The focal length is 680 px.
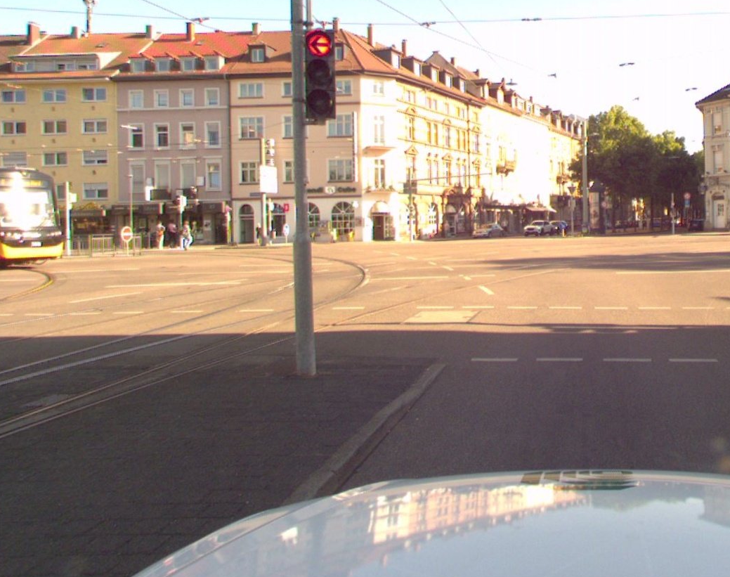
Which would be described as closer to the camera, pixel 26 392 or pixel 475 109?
pixel 26 392

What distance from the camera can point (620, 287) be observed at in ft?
41.8

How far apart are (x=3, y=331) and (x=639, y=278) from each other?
11041 millimetres

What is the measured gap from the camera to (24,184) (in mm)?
28075

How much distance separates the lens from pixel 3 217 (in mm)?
27907

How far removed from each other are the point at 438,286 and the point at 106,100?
193ft

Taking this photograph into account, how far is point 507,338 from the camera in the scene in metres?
8.16

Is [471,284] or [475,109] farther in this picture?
[475,109]

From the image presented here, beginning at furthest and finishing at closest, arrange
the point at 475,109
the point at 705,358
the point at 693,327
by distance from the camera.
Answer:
the point at 475,109 > the point at 693,327 > the point at 705,358

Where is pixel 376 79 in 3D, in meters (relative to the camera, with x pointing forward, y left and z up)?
(59.38, -1.26, 17.69)

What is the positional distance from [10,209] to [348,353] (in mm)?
23905

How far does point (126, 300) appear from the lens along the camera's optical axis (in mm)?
14693

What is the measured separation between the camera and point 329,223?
200ft

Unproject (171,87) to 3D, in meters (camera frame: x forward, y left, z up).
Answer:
(64.26, 15.64, 17.18)

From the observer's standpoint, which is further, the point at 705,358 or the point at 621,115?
the point at 621,115

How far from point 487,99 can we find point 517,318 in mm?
69824

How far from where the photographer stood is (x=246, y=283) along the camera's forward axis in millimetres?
17638

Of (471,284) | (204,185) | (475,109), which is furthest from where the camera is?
(475,109)

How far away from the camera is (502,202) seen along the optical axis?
3054 inches

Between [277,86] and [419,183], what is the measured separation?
1451 centimetres

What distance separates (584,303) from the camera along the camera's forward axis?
10694 mm

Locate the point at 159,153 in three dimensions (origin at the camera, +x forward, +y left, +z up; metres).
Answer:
(65.21, 16.53, 11.69)

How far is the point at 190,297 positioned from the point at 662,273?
10.1 m
